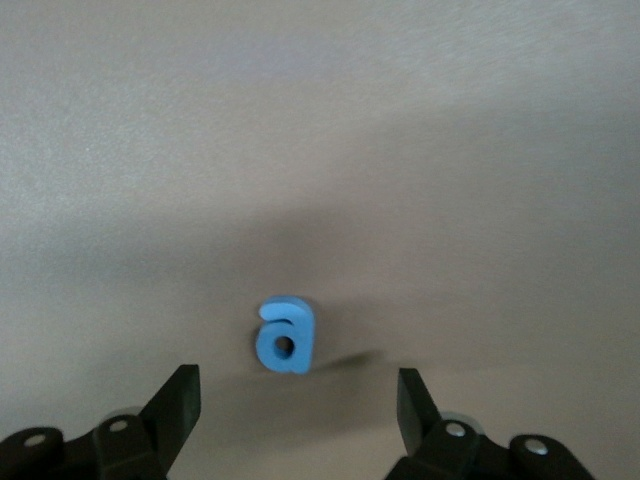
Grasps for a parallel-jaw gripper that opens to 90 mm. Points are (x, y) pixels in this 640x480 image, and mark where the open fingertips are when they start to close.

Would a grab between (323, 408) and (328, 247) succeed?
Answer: No

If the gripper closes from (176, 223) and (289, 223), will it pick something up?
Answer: No

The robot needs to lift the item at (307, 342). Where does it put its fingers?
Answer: [[233, 328], [338, 335]]

